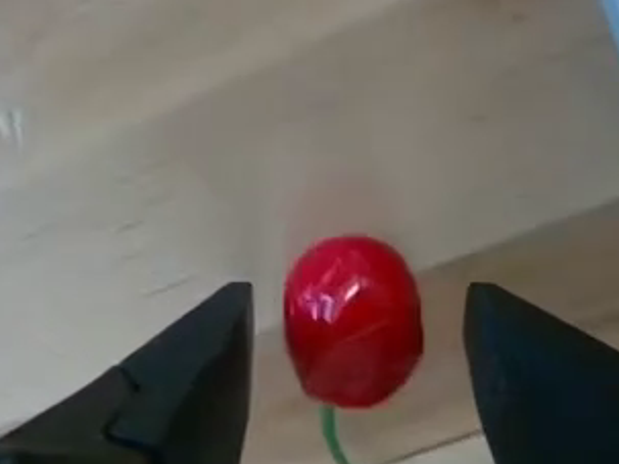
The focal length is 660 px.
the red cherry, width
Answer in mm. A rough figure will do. 20 millimeters.
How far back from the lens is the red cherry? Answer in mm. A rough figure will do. 94 millimeters.
